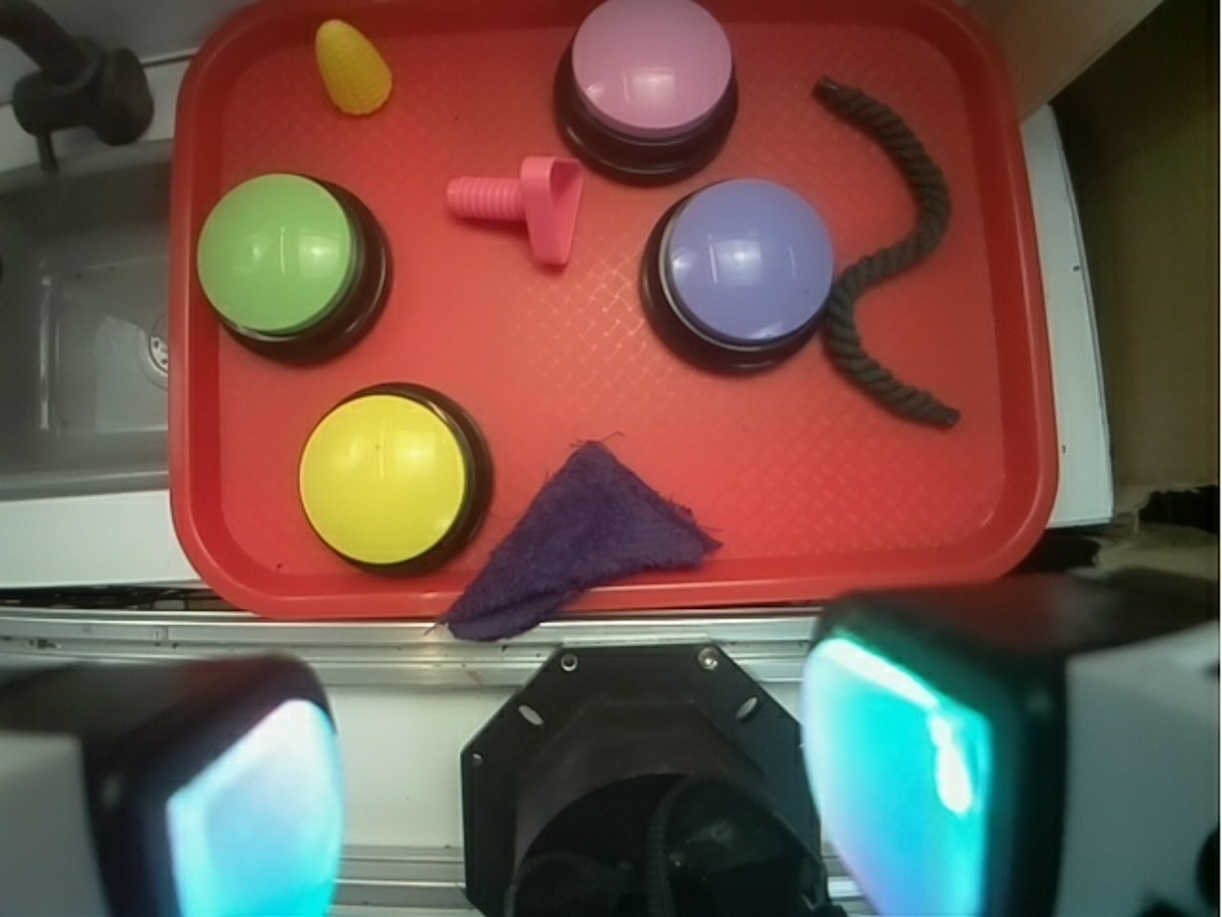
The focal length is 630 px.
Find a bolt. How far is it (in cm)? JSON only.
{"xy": [526, 199], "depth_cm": 26.2}
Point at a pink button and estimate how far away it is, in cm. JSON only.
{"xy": [650, 75], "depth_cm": 26.7}
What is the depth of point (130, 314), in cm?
30.0
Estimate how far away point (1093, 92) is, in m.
0.300
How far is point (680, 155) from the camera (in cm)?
28.4
